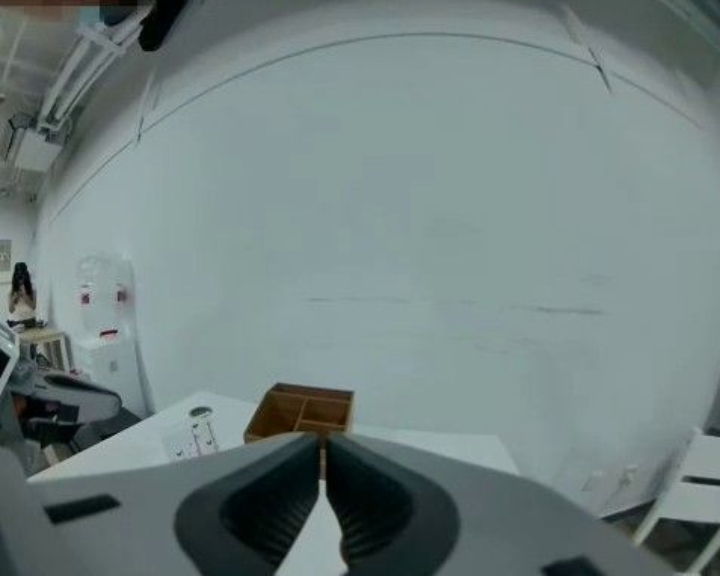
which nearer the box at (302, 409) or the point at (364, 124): The box at (302, 409)
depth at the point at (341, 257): 29.1 in
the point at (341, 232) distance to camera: 29.1 in
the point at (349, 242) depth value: 29.0 in
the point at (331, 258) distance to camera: 29.3 in
